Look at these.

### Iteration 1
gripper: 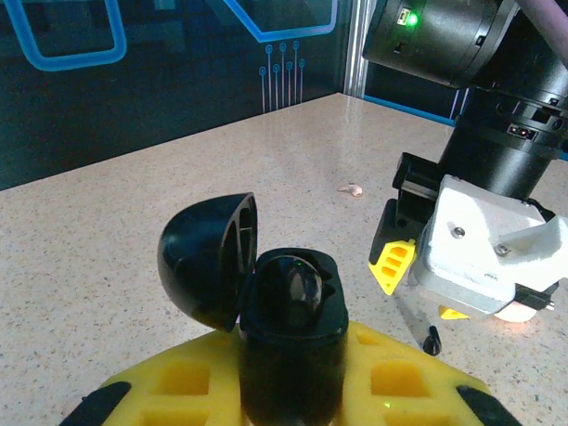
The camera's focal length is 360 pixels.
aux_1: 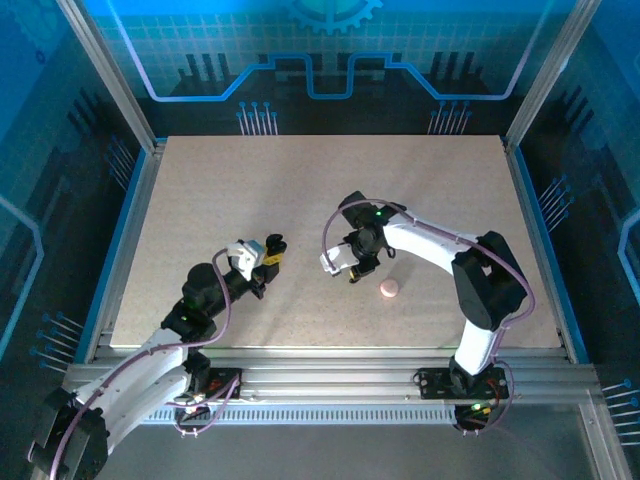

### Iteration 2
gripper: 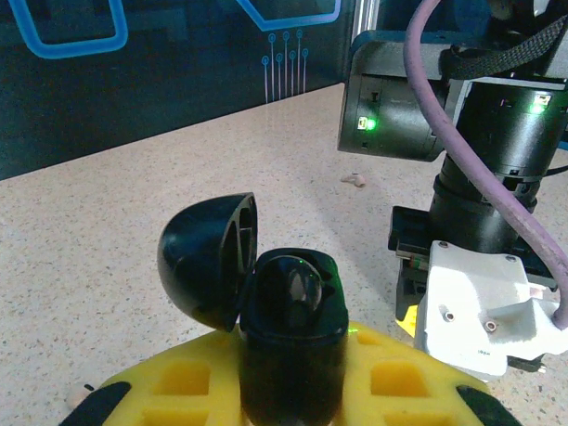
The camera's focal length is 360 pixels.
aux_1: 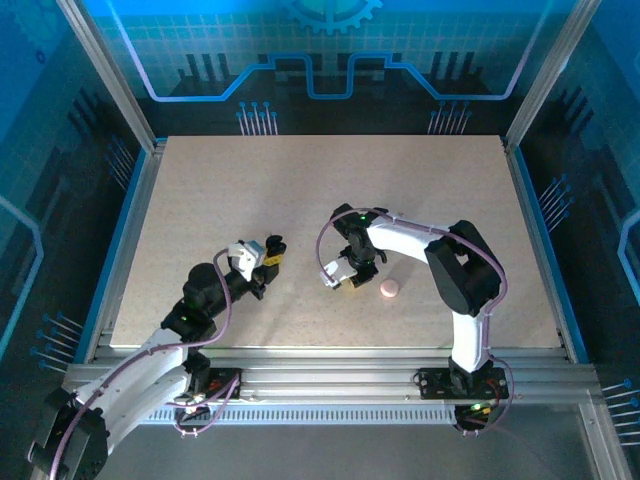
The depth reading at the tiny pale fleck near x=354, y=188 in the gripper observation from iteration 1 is 49.6cm.
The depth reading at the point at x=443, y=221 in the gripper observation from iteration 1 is 17.3cm.
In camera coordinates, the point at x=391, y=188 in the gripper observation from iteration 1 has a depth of 51.3cm.
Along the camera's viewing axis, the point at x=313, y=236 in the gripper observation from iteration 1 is 42.2cm out.
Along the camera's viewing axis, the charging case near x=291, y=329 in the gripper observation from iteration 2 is 5.9cm out.
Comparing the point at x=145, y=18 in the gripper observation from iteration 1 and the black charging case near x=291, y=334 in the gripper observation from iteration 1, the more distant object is the point at x=145, y=18 in the gripper observation from iteration 1.
